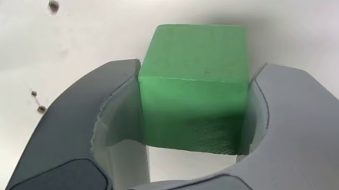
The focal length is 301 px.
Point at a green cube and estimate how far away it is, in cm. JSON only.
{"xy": [195, 84], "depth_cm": 10.1}
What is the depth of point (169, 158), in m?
0.32
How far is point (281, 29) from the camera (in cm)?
22.6
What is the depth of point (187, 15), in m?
0.23
